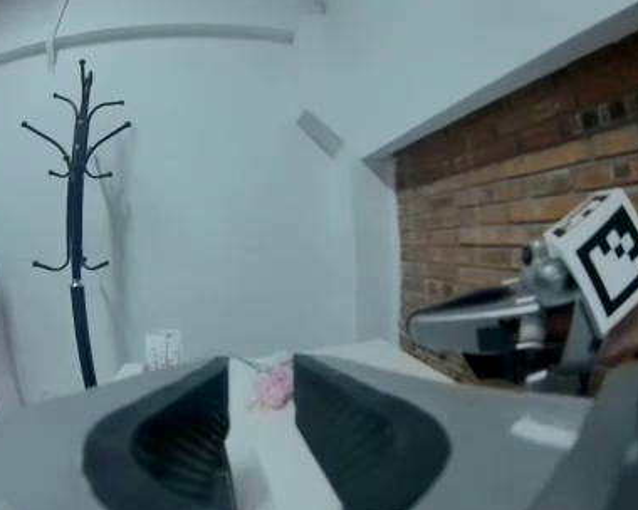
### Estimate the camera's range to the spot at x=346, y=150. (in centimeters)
approximately 97.8 cm

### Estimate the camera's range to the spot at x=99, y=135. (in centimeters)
approximately 70.8 cm

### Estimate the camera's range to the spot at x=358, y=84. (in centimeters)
approximately 90.3 cm

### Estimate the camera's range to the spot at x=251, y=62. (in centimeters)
approximately 93.6 cm

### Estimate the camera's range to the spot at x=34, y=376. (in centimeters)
approximately 61.5 cm

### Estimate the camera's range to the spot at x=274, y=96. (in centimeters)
approximately 98.4 cm

